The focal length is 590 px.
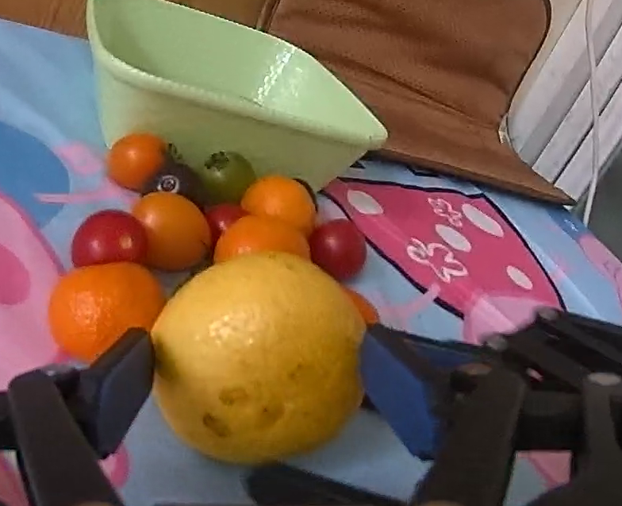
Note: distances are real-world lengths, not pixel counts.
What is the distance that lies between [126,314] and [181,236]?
0.207 ft

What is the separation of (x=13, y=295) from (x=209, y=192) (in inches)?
4.28

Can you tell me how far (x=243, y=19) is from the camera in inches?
20.45

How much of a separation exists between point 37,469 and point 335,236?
8.76 inches

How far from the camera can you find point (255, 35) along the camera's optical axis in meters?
0.421

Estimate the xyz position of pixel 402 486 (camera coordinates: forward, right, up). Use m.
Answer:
(0.209, 0.035, -0.087)

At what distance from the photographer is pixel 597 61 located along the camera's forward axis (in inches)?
28.04

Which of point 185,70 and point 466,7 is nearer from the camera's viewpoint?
point 185,70

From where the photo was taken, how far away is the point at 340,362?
6.31 inches

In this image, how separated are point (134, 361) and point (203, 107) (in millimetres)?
169

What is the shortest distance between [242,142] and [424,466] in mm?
177

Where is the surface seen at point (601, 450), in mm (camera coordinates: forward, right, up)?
(70, 39, -27)

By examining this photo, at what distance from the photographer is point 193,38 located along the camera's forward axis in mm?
402

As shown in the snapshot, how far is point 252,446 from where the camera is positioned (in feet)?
0.523

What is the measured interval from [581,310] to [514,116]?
443 mm

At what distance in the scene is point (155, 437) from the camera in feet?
0.578

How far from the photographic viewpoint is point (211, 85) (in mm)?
420

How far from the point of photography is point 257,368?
150 mm

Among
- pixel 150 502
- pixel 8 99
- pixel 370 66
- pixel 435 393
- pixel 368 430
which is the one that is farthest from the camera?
pixel 370 66

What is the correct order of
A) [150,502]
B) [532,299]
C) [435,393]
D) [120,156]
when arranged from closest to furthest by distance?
1. [435,393]
2. [150,502]
3. [120,156]
4. [532,299]

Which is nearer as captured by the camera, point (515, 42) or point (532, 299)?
point (532, 299)

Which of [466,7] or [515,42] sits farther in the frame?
[515,42]

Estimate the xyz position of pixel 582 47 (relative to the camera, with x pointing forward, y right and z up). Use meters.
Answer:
(0.697, 0.367, 0.264)
